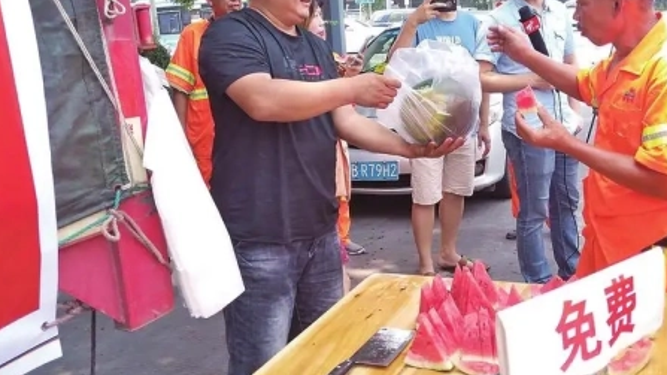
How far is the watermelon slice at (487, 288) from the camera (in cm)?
229.5
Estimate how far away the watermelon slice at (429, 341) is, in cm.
195.9
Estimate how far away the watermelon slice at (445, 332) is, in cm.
198.0
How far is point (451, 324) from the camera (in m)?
2.051
